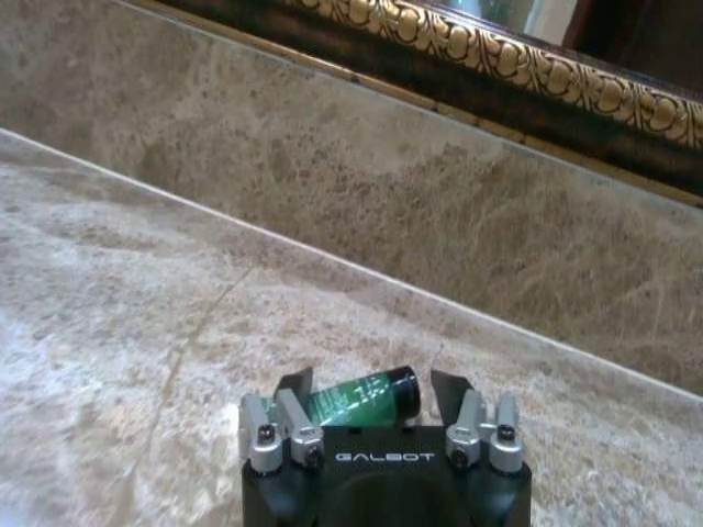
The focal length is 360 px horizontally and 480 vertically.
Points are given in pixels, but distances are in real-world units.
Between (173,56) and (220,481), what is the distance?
28.4 centimetres

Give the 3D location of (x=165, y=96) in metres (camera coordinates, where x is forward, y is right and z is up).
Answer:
(0.333, -0.177, 0.123)

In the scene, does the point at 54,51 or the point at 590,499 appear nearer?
the point at 590,499

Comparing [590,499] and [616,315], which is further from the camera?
[616,315]

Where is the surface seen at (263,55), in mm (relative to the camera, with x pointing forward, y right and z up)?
(308, -79, 140)

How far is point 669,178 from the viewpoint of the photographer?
0.284m

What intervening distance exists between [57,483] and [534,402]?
0.959ft

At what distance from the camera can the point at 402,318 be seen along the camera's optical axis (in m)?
0.309

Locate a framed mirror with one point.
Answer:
[494,56]

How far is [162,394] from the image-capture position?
7.80 inches

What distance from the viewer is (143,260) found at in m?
0.277

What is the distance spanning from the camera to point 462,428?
0.416 ft

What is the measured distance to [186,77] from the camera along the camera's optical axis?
1.064 feet

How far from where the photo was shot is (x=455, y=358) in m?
0.289

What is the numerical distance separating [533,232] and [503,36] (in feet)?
0.413

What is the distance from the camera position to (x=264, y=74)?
31.2 cm

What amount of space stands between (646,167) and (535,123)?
0.092 meters
